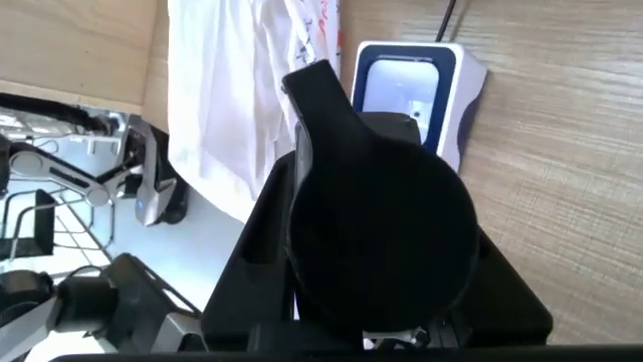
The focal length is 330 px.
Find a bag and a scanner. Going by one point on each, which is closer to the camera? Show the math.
Bag: pixel (236, 91), depth ≈ 42.8 cm
Scanner: pixel (407, 80), depth ≈ 25.6 cm
Comparison: 25.6 < 42.8
Closer: scanner
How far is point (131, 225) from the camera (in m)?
2.48
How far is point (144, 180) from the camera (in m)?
1.82
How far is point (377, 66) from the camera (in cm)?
27.1
